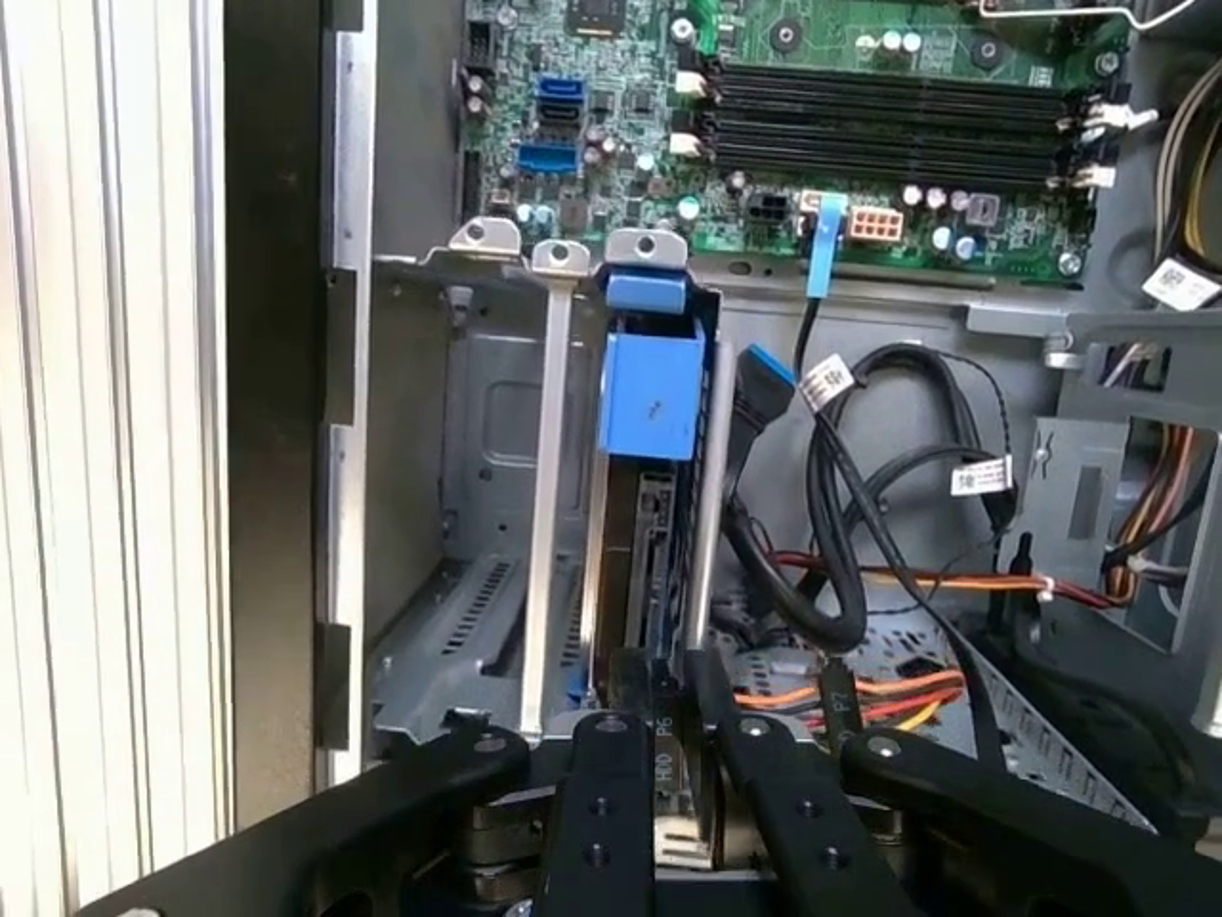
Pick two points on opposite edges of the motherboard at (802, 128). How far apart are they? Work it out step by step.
Physical size ≈ 23.5 cm
Edge pixels: (465, 106), (1113, 150)
Size in pixels = √((1113 − 465)² + (150 − 106)²) = 649 px
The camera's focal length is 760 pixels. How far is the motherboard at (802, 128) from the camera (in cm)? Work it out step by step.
Depth = focal length × physical size ÷ size in pixels = 760 × 23.5 ÷ 649 = 27.5 cm
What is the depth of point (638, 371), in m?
0.164
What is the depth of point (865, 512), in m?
0.265
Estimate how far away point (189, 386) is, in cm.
33.2
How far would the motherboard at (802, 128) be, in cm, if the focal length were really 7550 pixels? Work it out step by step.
Depth = focal length × physical size ÷ size in pixels = 7550 × 23.5 ÷ 649 = 273.4 cm
